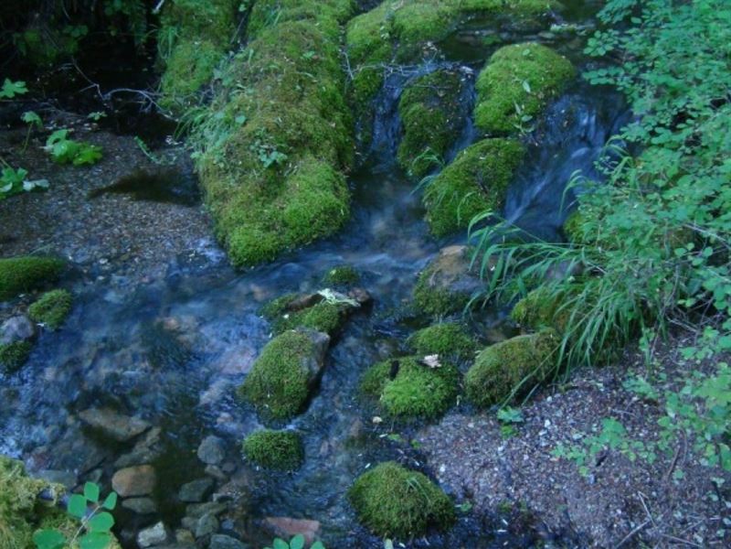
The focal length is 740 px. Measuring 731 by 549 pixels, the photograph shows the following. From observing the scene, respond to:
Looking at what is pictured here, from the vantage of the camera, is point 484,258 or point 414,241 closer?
point 484,258

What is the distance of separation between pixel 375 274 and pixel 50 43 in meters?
5.67

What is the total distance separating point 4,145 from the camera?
25.1 feet

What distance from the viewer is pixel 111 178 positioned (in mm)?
7125

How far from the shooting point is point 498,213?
5984 mm

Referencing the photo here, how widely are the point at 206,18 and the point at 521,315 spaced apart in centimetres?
594

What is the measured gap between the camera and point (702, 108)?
3898 millimetres

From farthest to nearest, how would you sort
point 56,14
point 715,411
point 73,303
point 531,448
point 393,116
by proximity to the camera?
point 56,14 → point 393,116 → point 73,303 → point 531,448 → point 715,411

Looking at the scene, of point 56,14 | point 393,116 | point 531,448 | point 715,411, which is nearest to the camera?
point 715,411

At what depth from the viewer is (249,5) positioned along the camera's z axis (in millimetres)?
9078

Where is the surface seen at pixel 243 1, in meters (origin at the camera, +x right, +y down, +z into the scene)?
(-1.50, -3.34, 9.07)

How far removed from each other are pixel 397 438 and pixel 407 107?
153 inches

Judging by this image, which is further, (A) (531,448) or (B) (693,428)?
(A) (531,448)

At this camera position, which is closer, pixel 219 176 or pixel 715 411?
pixel 715 411

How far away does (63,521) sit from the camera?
2.90m

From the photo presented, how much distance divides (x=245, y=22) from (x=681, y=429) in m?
7.43

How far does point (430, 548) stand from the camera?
3.61 metres

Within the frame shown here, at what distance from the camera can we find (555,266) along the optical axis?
4.96 m

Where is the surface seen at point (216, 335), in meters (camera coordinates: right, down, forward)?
(-1.05, 0.43, 5.22)

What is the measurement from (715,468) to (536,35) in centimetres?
565

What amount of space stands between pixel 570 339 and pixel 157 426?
99.4 inches

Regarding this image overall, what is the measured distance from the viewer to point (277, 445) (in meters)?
4.22

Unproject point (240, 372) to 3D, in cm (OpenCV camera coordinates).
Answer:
(-82, 65, 488)
